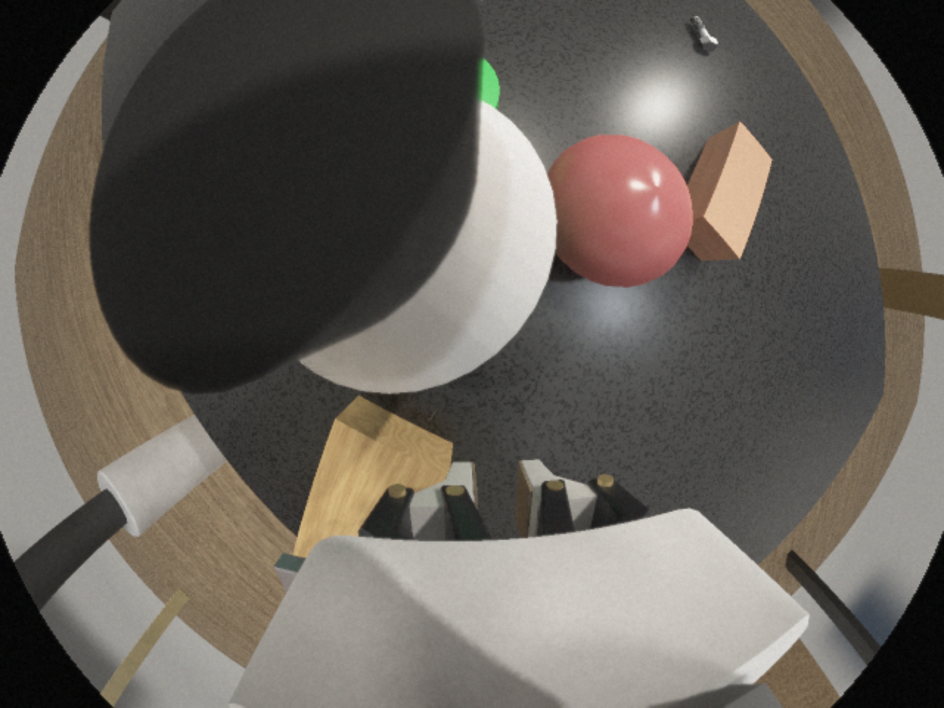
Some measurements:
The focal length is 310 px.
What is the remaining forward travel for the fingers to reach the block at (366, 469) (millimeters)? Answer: 21 millimeters.
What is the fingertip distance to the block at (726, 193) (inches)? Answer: 6.1 inches.
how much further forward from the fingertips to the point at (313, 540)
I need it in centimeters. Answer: 2.7 centimeters.
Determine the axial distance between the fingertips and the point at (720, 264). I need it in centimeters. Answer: 3.5 centimeters.
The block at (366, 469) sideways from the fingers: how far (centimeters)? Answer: 5.1 centimeters left.
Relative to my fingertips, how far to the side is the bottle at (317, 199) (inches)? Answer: 0.7 inches left.
